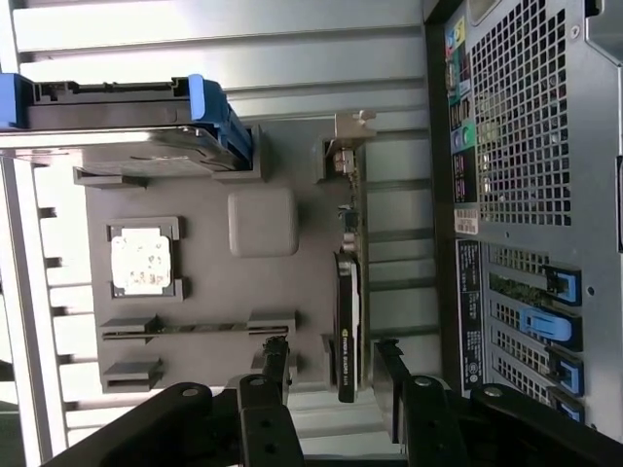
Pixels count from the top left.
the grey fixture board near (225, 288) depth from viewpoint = 301 mm
